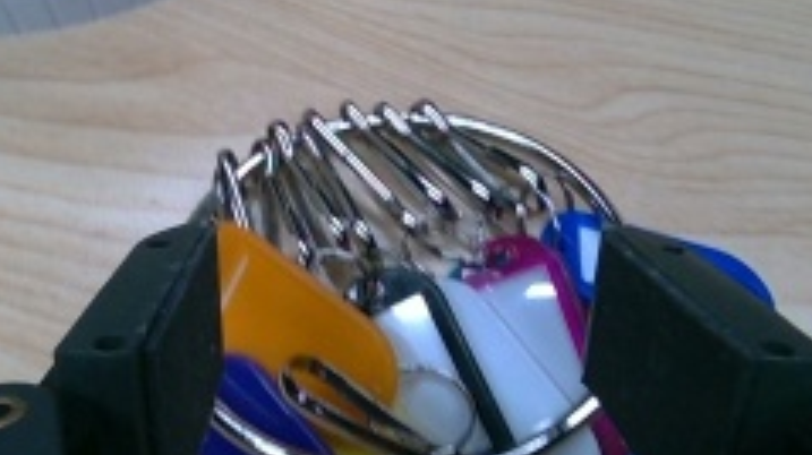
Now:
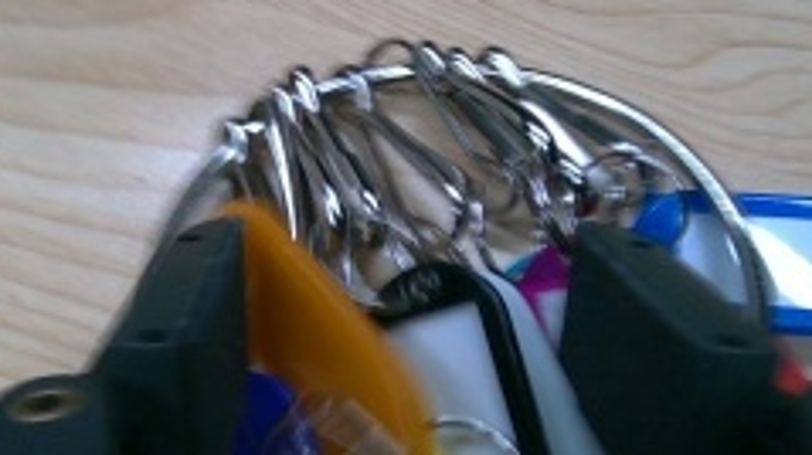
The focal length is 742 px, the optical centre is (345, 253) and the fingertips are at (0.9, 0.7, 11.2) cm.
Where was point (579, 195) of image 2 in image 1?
[494, 211]
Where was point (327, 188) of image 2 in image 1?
[303, 207]
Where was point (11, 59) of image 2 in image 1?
[48, 109]
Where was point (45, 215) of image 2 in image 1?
[79, 231]
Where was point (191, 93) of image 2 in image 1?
[195, 134]
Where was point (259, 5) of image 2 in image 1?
[249, 64]
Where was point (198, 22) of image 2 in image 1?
[200, 77]
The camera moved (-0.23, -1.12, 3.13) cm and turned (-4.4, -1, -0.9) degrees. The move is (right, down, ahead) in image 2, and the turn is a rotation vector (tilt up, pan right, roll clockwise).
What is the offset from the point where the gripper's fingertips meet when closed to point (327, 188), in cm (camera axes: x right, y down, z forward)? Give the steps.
Match in image 1: (303, 207)
Lens distortion: small
Corrected for the turn = (303, 207) rotated by (4.4, 1, 0.9) degrees = (317, 149)
Parallax in y = 149 - 188 = -39 px
Pixels from centre = 149 - 253 = -104 px
Depth = (focal length · move down - pixels from centre · move ahead) / parallax = (742 · (-1.12) - (-104) · 3.13) / (-39) = (-831.04 - (-325.52)) / (-39) = -505.52 / (-39) = 13.0 cm
Right of the camera = (x - centre x) · depth / focal length = (327 - 345) · 13.0 / 742 = -0.3 cm
Down from the camera = (y - centre y) · depth / focal length = (188 - 253) · 13.0 / 742 = -1.1 cm
Offset = (right, down, depth) - fingertips = (-0.3, -1.1, 13.0) - (0.9, 0.7, 11.2) = (-1.2, -1.8, 1.8) cm
Between the fingers? no
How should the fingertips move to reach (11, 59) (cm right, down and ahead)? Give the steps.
Match in image 1: (48, 109)
Lens distortion: small
Corrected for the turn = (48, 109) rotated by (4.4, 1, 0.9) degrees = (60, 45)
Parallax in x = 60 - 11 = 49 px
Pixels from centre = 60 - 345 = -285 px
Depth = (focal length · move right - pixels from centre · move ahead) / parallax = (742 · (-0.23) - (-285) · 3.13) / 49 = (-170.66 - (-892.05)) / 49 = 721.39 / 49 = 14.7 cm
Right of the camera = (x - centre x) · depth / focal length = (11 - 345) · 14.7 / 742 = -6.6 cm
Down from the camera = (y - centre y) · depth / focal length = (59 - 253) · 14.7 / 742 = -3.8 cm
Offset = (right, down, depth) - fingertips = (-6.6, -3.8, 14.7) - (0.9, 0.7, 11.2) = (-7.5, -4.5, 3.5) cm
Between the fingers? no
